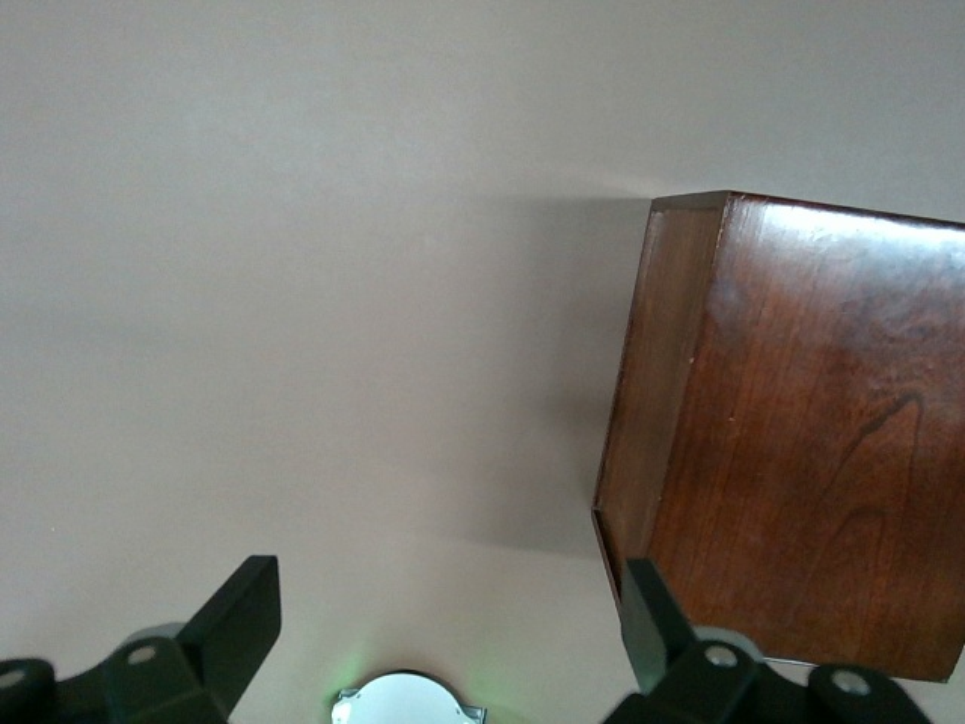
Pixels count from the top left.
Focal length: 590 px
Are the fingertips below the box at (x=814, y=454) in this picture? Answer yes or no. Yes.
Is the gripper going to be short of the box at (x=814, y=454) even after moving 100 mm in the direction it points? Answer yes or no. Yes.
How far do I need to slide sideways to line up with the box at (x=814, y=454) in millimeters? Right: 244 mm.
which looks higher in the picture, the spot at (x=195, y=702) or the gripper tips The gripper tips.
